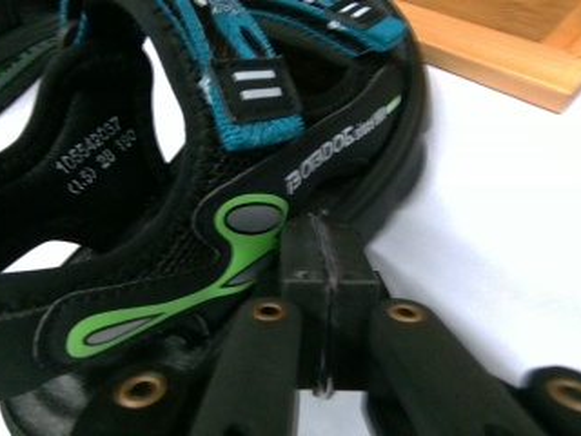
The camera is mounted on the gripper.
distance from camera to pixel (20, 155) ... 0.112 m
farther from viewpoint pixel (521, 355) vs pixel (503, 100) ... Pixel (503, 100)
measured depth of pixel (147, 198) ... 0.143 m
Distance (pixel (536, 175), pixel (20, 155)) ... 0.168 m
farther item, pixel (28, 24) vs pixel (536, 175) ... Pixel (28, 24)
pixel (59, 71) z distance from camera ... 0.109 m
